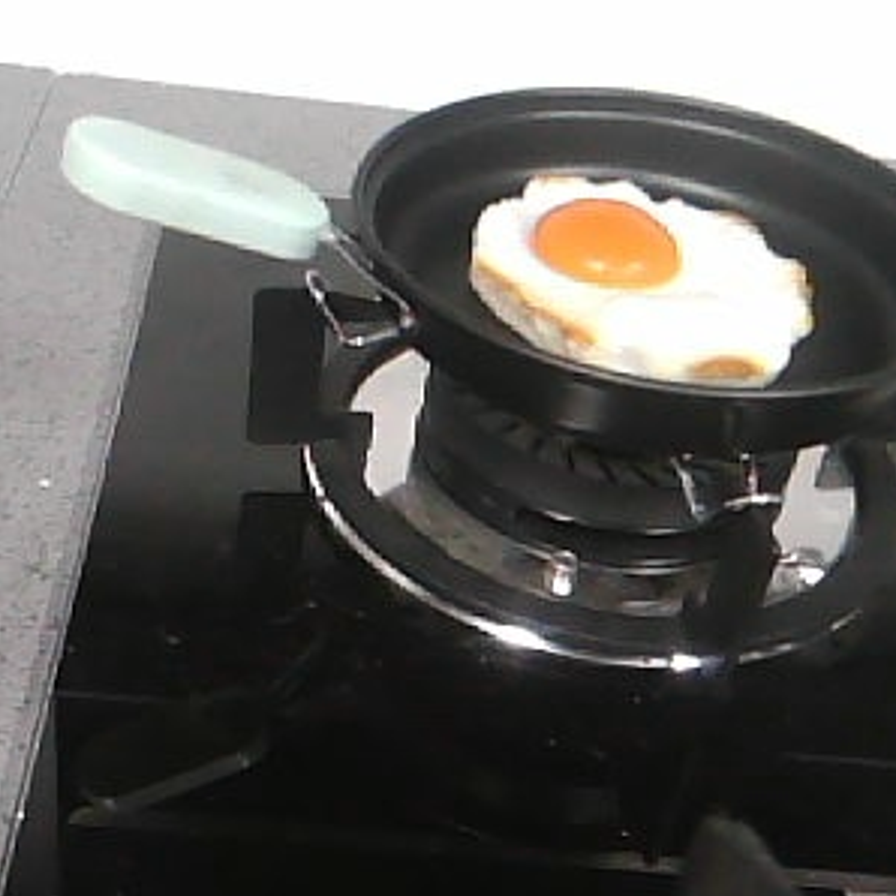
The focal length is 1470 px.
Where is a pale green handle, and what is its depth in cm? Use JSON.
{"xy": [166, 178], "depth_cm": 33.1}
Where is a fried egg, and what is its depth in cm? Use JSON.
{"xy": [620, 281], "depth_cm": 39.0}
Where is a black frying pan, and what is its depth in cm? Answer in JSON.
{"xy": [873, 284], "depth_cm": 41.2}
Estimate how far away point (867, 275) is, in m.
0.415
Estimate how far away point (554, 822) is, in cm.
34.7
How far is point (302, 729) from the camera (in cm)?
36.3
